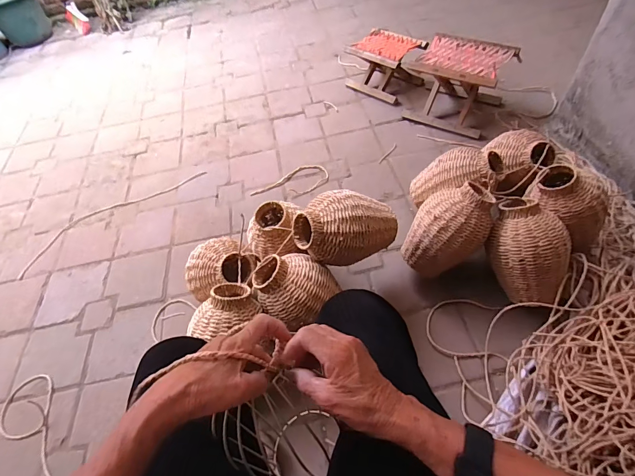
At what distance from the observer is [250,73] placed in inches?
73.57

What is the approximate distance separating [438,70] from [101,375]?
146.3 centimetres

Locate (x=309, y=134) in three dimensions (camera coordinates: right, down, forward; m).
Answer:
(-0.035, -0.440, 1.489)

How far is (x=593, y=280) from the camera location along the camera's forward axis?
0.89 m

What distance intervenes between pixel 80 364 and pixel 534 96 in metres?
1.92

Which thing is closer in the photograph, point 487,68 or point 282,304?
point 282,304

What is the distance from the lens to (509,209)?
0.85 meters

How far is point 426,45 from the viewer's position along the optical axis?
4.885ft

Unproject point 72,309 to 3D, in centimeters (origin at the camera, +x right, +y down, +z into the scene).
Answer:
(-74.7, 21.7, 106.5)

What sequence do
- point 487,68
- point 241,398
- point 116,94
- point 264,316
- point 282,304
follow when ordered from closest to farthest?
point 241,398
point 264,316
point 282,304
point 487,68
point 116,94

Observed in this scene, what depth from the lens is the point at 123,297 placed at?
1.06m

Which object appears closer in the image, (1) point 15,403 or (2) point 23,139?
(1) point 15,403

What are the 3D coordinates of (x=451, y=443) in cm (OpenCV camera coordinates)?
(11.5, 17.7, 30.0)

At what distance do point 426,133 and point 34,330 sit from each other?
1506 mm

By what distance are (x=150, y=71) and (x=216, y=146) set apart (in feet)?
3.00

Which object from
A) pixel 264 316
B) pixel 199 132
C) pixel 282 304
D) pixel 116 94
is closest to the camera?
pixel 264 316

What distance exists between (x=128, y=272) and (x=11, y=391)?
0.41 metres

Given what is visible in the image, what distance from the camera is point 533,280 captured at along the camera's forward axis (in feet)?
2.74

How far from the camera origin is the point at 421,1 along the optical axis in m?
2.15

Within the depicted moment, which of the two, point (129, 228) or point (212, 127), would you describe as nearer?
point (129, 228)

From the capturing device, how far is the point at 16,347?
3.321 feet

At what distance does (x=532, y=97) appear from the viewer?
1499mm

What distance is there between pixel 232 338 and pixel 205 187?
1096 mm
